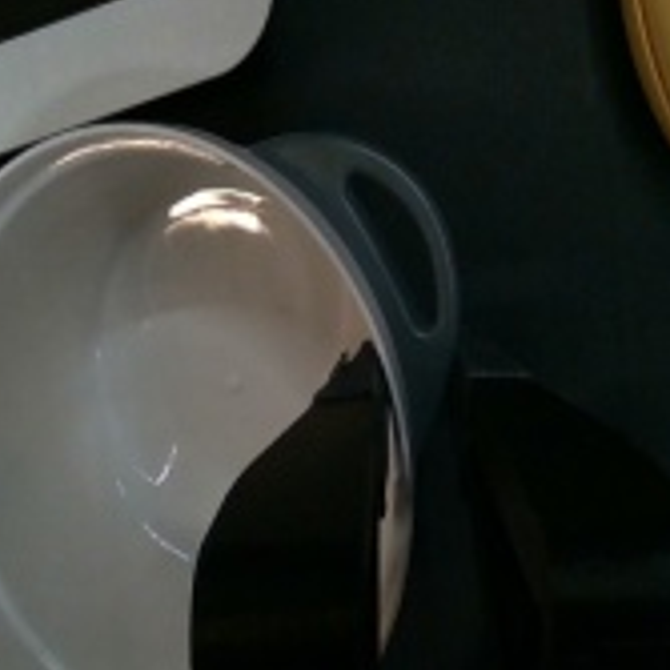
**Question:** Compute the depth of the spot at pixel 627,166 in camera coordinates. A rough figure will do. Say it as you would aloud.
**Answer:** One hundred fifty-seven millimetres.

**Question:** So how far away from us is the spot at pixel 90,86 in this picture? A rough figure will do. Say it as you would aloud.
**Answer:** One hundred fifty-two millimetres.

**Question:** So how far away from us is the spot at pixel 627,210 in this picture? A rough figure will do. Say it as you would aloud.
**Answer:** One hundred fifty-eight millimetres.

**Question:** What's the range from the camera to the spot at pixel 50,110? A rough figure will do. Say it as you would aloud.
**Answer:** One hundred fifty-four millimetres.

